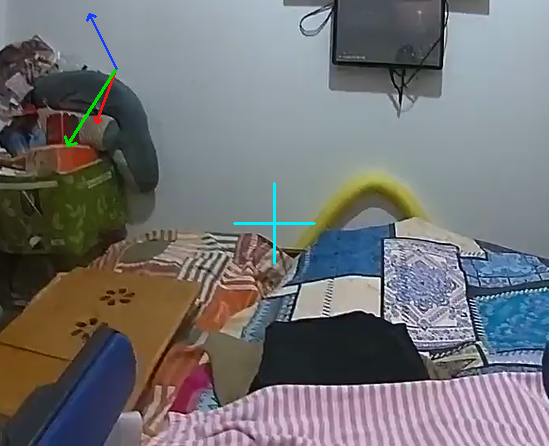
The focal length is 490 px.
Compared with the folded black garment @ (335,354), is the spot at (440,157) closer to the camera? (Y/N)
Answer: N
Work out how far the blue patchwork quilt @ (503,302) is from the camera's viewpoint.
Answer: Looks like 0.85 m.
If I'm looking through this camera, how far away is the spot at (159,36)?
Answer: Close to 1.84 m.
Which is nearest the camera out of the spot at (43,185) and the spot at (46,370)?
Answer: Looks like the spot at (46,370).
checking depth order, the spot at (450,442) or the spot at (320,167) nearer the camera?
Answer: The spot at (450,442), it seems.
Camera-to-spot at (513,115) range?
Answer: About 1.68 m from the camera.
